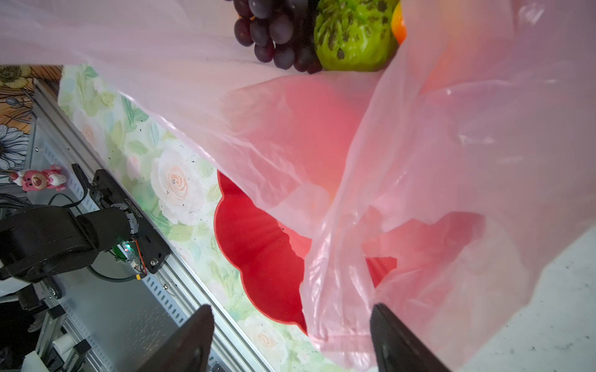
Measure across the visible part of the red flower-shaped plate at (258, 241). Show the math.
True span ≈ 7.4 cm
Edge pixels: (236, 267), (289, 237)
Span in pixels = √((289 − 236)² + (267 − 237)²) = 61 px
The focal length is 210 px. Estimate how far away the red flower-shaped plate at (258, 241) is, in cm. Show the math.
Depth = focal length × true span ÷ span in pixels = 210 × 7.4 ÷ 61 = 25.5 cm
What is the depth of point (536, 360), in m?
0.207
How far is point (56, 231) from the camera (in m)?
0.276
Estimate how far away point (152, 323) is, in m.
0.434
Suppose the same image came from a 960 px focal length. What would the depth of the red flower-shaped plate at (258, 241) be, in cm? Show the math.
Depth = focal length × true span ÷ span in pixels = 960 × 7.4 ÷ 61 = 116.5 cm
